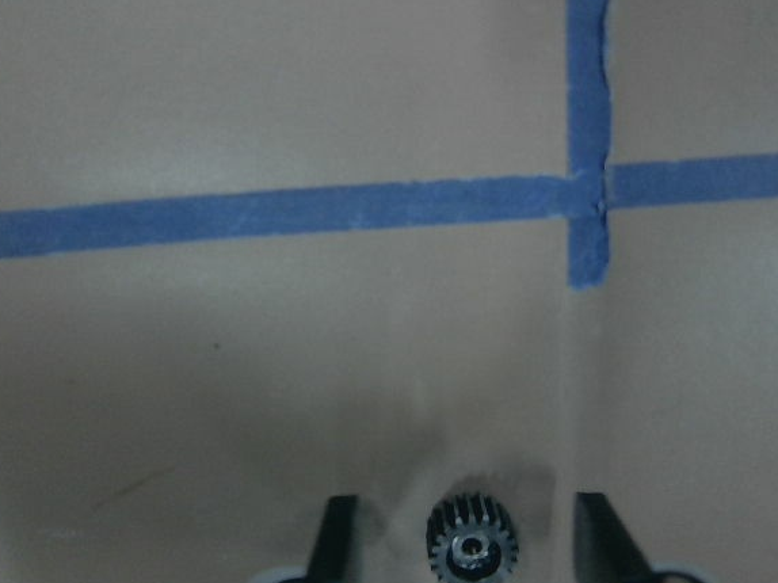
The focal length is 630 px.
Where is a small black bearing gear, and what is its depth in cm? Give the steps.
Pixel: (472, 543)
Opposite edges: (429, 552), (513, 533)
Size in the image = √((513 - 429)² + (552 - 533)²) = 86 px
Physical size ≈ 2.1 cm
Distance = focal length × physical size / size in the image = 630 × 2.1 / 86 = 15.4 cm
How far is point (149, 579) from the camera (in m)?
0.160
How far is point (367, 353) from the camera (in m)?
0.149
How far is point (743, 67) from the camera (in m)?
0.139
